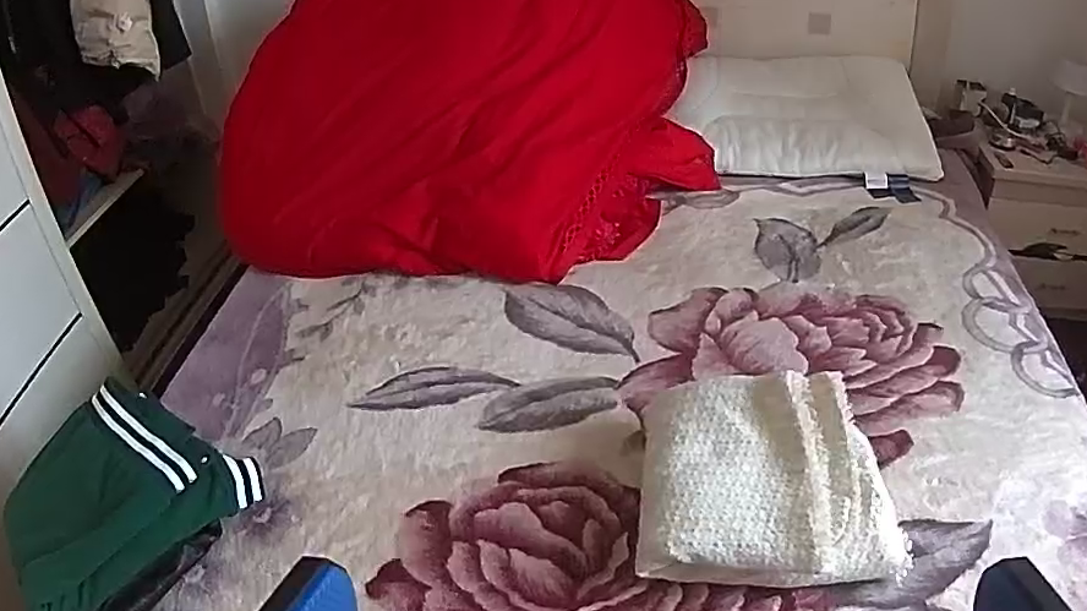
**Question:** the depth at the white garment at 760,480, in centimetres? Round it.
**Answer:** 72 cm

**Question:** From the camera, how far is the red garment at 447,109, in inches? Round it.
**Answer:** 44 in

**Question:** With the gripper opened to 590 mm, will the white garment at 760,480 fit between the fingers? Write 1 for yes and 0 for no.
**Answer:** 1

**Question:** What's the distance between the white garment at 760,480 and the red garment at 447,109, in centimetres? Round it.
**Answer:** 76 cm

